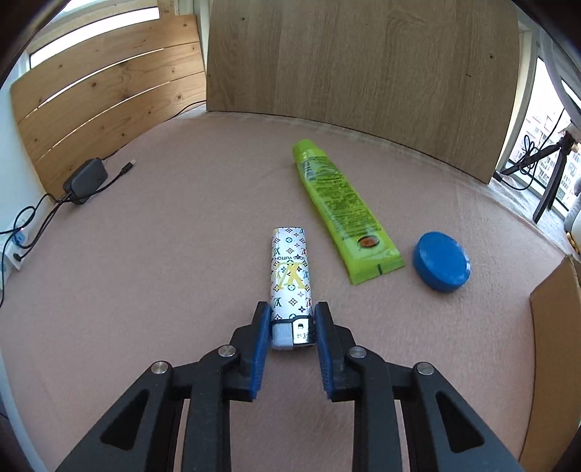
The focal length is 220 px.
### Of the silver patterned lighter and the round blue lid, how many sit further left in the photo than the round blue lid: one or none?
One

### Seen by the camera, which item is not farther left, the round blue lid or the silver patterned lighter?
The round blue lid

